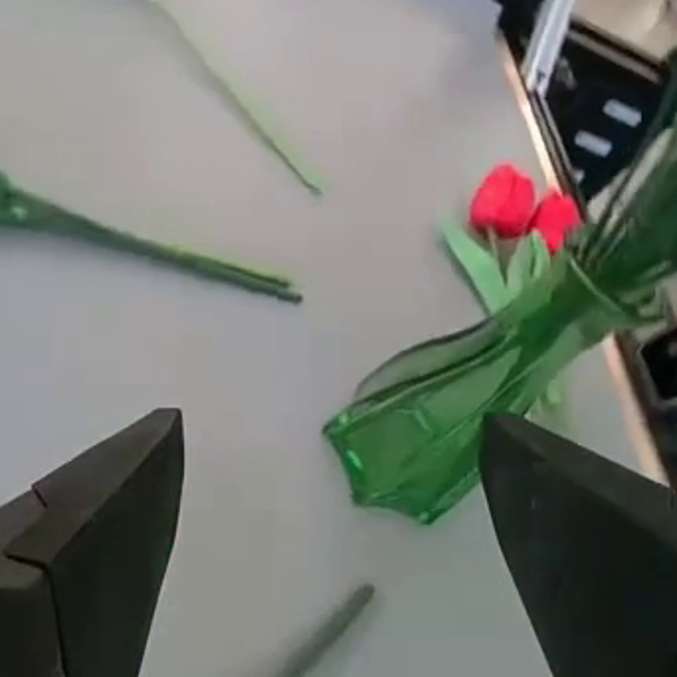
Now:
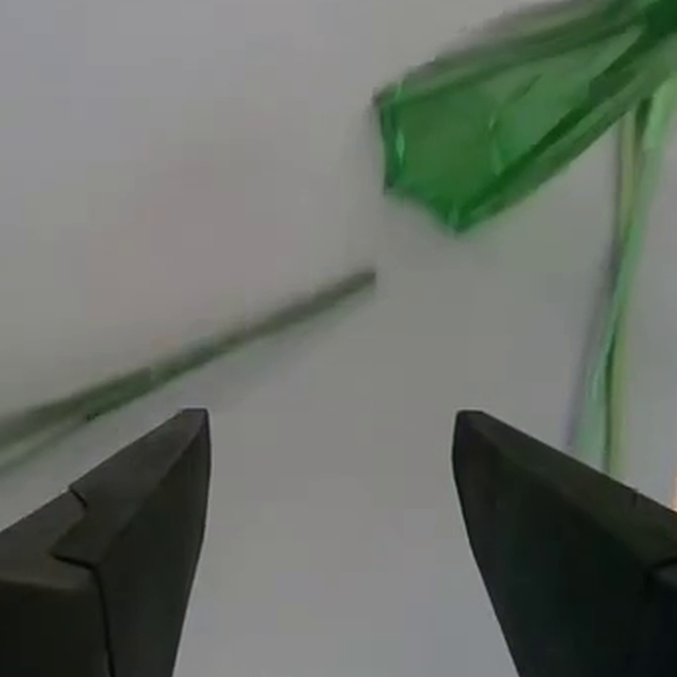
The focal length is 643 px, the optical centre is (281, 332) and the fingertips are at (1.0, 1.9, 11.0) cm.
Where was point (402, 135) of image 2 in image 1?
[354, 451]
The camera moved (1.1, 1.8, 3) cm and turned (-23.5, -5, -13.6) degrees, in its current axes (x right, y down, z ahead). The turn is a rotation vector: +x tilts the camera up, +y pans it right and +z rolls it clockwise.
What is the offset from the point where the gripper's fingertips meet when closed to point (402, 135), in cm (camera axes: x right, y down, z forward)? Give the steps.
Match in image 1: (354, 451)
Lens distortion: small
Corrected for the turn = (354, 451) rotated by (23.5, 5, 13.6) degrees = (413, 207)
Parallax in y = 207 - 135 = 72 px
Pixels from centre = 207 - 332 = -125 px
Depth = (focal length * move down - pixels from centre * move ahead) / parallax = (643 * 1.8 - (-125) * 3) / 72 = (1157.4 - (-375)) / 72 = 1532.4 / 72 = 21.3 cm
Right of the camera = (x - centre x) * depth / focal length = (402 - 281) * 21.3 / 643 = 4.0 cm
Down from the camera = (y - centre y) * depth / focal length = (135 - 332) * 21.3 / 643 = -6.5 cm
From the fingertips = (right, down, depth) - fingertips = (4.0, -6.5, 21.3) - (1.0, 1.9, 11.0) = (3.0, -8.4, 10.3) cm
Would the fingertips close on that exact spot? no
